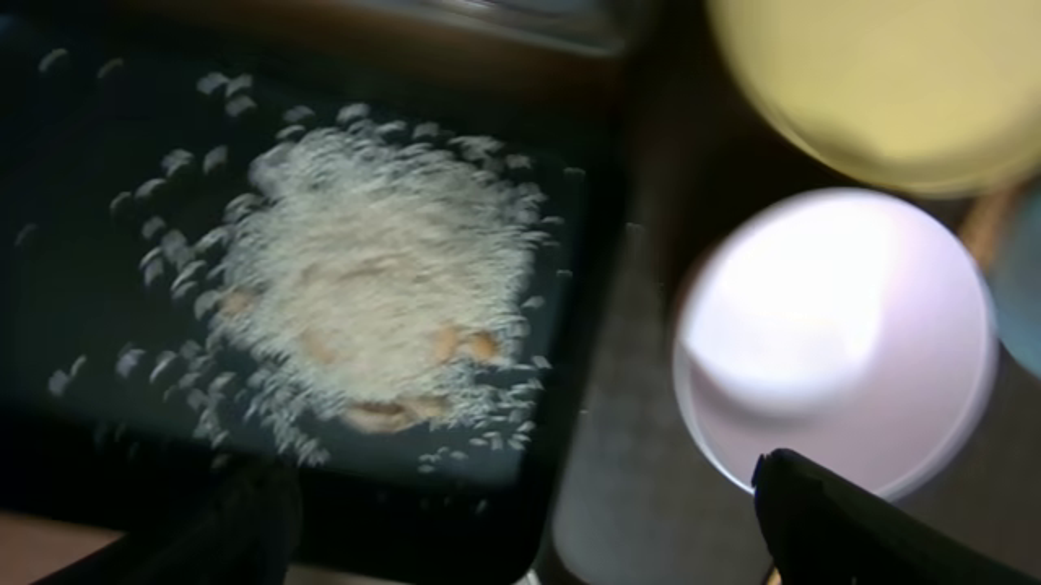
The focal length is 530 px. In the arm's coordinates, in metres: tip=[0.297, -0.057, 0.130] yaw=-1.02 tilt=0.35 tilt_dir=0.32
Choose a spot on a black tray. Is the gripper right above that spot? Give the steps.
Black tray: pixel (103, 462)
Spot straight below the gripper: (497, 337)
Error right in the image ≈ -0.170 m
Error up in the image ≈ -0.055 m
Image right, in the arm's axes = (cos(yaw), sin(yaw)) = (cos(-1.02), sin(-1.02)) = (0.523, -0.852)
Image up, in the arm's axes = (-sin(yaw), cos(yaw)) = (0.852, 0.523)
Move = error right · image right + error up · image up = -0.170 · (0.523, -0.852) + (-0.055) · (0.852, 0.523) = (-0.136, 0.116) m
Target = tip + move = (0.297, -0.057) + (-0.136, 0.116) = (0.161, 0.059) m
Length of the move = √((-0.136)² + 0.116²) = 0.179 m
Lined up (within 0.02 m)? 0.179 ≥ 0.02, so no
